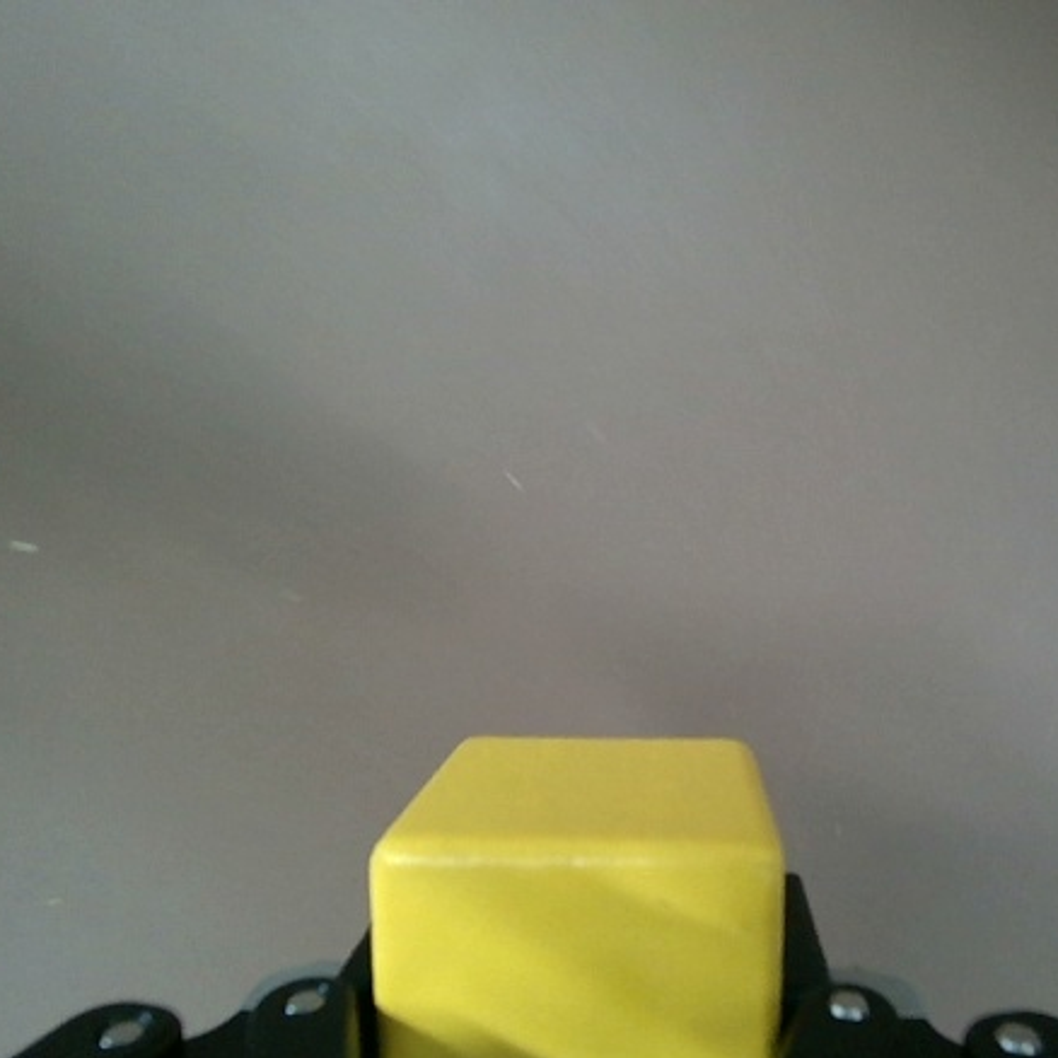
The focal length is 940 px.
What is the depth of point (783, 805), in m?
0.349
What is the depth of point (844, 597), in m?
0.334
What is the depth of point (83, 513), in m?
0.344
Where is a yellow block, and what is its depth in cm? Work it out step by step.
Location: (576, 894)
Edges: (375, 949), (779, 949)
Size in the image = 779 − 375 = 404 px
True size ≈ 5.1 cm
Distance = focal length × true size / size in the image = 940 × 5.1 / 404 = 11.9 cm
